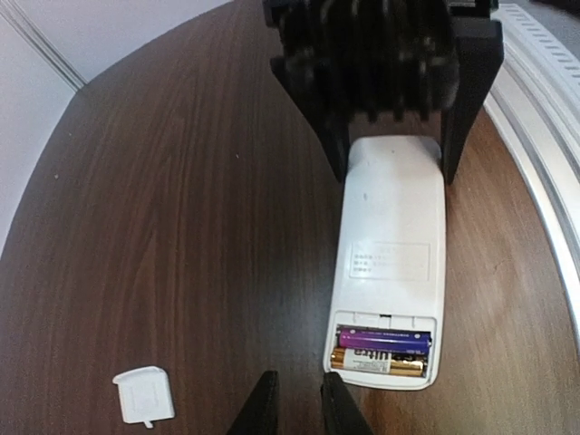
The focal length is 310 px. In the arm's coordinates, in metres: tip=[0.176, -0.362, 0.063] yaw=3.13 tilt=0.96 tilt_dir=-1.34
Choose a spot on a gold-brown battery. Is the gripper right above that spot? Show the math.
Gold-brown battery: at (372, 362)
Going straight down, the gripper lands at: (337, 382)
Error right in the picture ≈ 0.019 m
Error up in the picture ≈ 0.009 m
Picture right, in the arm's axes = (cos(yaw), sin(yaw)) = (cos(3.13), sin(3.13)) = (-1.000, 0.012)
Picture up, in the arm's axes = (-sin(yaw), cos(yaw)) = (-0.012, -1.000)
Move = error right * picture right + error up * picture up = 0.019 * (-1.000, 0.012) + 0.009 * (-0.012, -1.000) = (-0.019, -0.009) m
Target = tip + move = (0.176, -0.362) + (-0.019, -0.009) = (0.157, -0.371) m
Length of the move = sqrt((-0.019)^2 + (-0.009)^2) = 0.021 m
Lined up (within 0.02 m)? 0.021 >= 0.02, so no
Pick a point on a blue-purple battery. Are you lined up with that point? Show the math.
Blue-purple battery: at (390, 340)
Going straight down, the gripper lands at: (337, 382)
Error right in the picture ≈ 0.029 m
Error up in the picture ≈ 0.018 m
Picture right, in the arm's axes = (cos(yaw), sin(yaw)) = (cos(3.13), sin(3.13)) = (-1.000, 0.012)
Picture up, in the arm's axes = (-sin(yaw), cos(yaw)) = (-0.012, -1.000)
Move = error right * picture right + error up * picture up = 0.029 * (-1.000, 0.012) + 0.018 * (-0.012, -1.000) = (-0.029, -0.018) m
Target = tip + move = (0.176, -0.362) + (-0.029, -0.018) = (0.147, -0.380) m
Length of the move = sqrt((-0.029)^2 + (-0.018)^2) = 0.034 m
Lined up (within 0.02 m)? 0.034 >= 0.02, so no
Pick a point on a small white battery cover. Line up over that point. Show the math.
Small white battery cover: at (143, 387)
Going straight down, the gripper lands at: (337, 382)
Error right in the picture ≈ -0.130 m
Error up in the picture ≈ -0.014 m
Picture right, in the arm's axes = (cos(yaw), sin(yaw)) = (cos(3.13), sin(3.13)) = (-1.000, 0.012)
Picture up, in the arm's axes = (-sin(yaw), cos(yaw)) = (-0.012, -1.000)
Move = error right * picture right + error up * picture up = -0.130 * (-1.000, 0.012) + (-0.014) * (-0.012, -1.000) = (0.130, 0.012) m
Target = tip + move = (0.176, -0.362) + (0.130, 0.012) = (0.306, -0.350) m
Length of the move = sqrt(0.130^2 + 0.012^2) = 0.131 m
Lined up before the move (within 0.02 m)? 0.131 >= 0.02, so no
